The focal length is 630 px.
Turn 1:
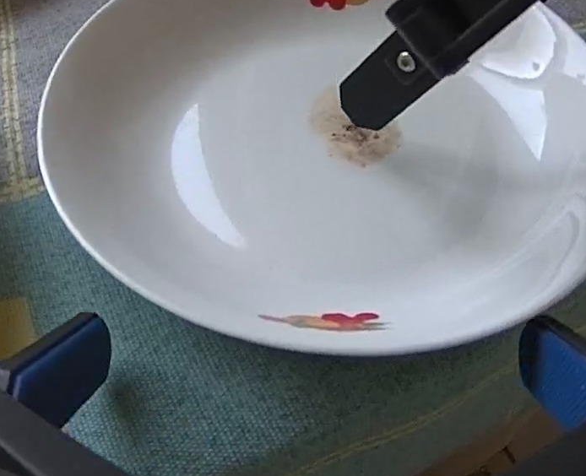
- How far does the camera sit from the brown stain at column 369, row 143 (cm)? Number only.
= 20.5
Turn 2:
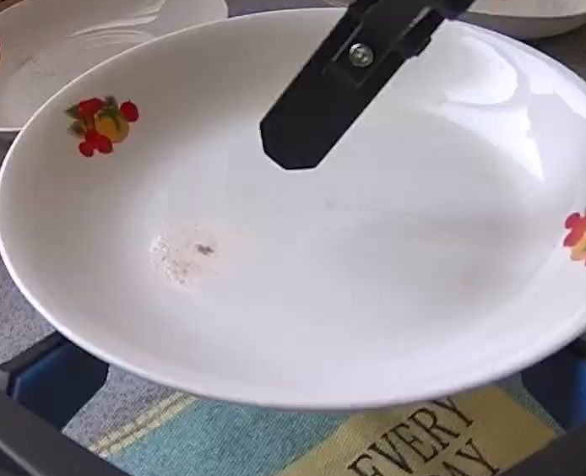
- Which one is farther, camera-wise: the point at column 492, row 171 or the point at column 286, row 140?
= point at column 492, row 171
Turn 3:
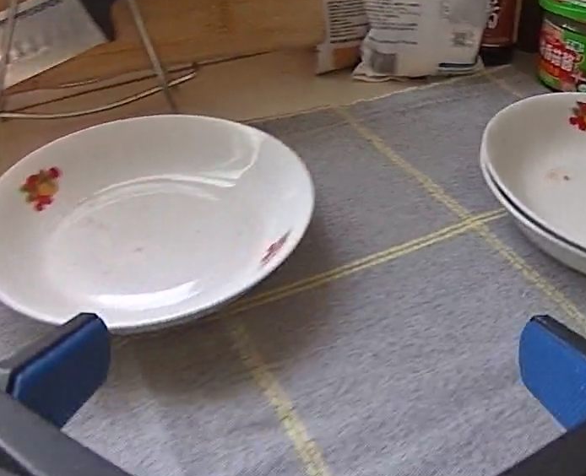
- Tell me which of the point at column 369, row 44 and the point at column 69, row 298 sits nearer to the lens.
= point at column 69, row 298
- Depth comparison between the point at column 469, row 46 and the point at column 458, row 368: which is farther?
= point at column 469, row 46
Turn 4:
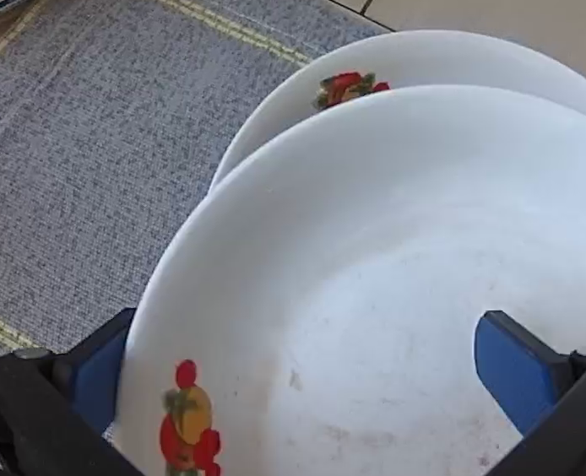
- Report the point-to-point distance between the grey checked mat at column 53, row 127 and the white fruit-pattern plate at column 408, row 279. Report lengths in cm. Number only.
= 14.3
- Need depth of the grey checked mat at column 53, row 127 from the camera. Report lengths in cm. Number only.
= 22.1
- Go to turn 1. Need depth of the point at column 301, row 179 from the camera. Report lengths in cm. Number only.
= 19.6
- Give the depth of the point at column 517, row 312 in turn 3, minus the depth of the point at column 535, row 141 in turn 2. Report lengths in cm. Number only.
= 11.8
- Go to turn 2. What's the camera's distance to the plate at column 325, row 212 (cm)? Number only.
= 17.8
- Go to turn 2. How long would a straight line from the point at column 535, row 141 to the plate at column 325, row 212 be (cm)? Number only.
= 6.7
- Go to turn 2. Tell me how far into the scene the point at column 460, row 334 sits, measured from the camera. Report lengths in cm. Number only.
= 14.5
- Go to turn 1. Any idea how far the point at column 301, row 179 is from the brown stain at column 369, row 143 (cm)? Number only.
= 2.7
